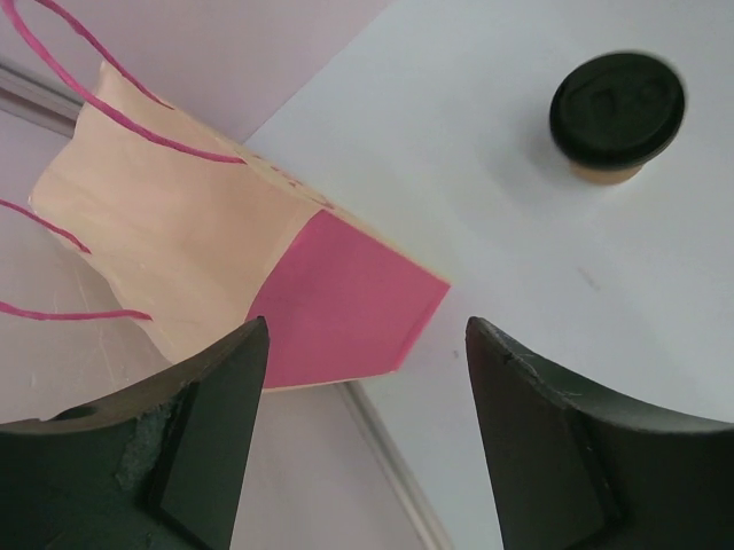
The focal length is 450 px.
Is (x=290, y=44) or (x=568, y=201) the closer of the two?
(x=568, y=201)

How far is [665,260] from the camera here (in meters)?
0.37

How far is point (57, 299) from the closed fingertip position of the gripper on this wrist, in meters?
0.27

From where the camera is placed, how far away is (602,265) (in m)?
0.39

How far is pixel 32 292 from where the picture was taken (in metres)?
0.29

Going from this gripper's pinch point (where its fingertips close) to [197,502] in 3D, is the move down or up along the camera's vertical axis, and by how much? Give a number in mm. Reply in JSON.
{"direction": "down", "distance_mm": 30}

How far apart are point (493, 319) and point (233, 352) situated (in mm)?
349

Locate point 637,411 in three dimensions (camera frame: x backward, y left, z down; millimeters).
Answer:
(-73, -45, 24)

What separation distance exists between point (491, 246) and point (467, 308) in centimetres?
6.5

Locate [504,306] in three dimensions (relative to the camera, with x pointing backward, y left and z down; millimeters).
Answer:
(-424, -127, 33)

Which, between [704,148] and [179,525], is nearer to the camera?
[179,525]

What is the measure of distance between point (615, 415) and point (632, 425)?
1.0cm

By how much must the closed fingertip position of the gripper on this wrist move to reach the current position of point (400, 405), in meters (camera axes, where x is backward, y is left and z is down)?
(-0.305, -0.033, 0.119)

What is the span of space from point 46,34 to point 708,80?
0.56 m

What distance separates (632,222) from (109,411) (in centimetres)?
42.1

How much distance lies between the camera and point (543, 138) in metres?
0.43

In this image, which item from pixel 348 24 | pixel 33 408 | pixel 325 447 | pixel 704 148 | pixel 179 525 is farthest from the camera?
pixel 348 24

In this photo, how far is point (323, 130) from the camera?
538 mm

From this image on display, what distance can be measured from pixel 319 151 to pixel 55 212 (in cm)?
28.6

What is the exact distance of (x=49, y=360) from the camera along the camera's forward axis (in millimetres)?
272

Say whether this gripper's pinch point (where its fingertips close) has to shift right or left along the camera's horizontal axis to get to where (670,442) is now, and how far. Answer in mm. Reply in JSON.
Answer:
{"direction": "right", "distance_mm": 35}

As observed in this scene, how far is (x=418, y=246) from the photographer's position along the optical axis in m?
0.47

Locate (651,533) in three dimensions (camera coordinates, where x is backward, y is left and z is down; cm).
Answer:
(-5.7, -3.7, 3.5)

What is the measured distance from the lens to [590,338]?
1.279 ft

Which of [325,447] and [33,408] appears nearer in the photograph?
[33,408]

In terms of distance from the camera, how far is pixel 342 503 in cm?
41.8

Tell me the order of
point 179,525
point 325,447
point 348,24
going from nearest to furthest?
point 179,525 < point 325,447 < point 348,24
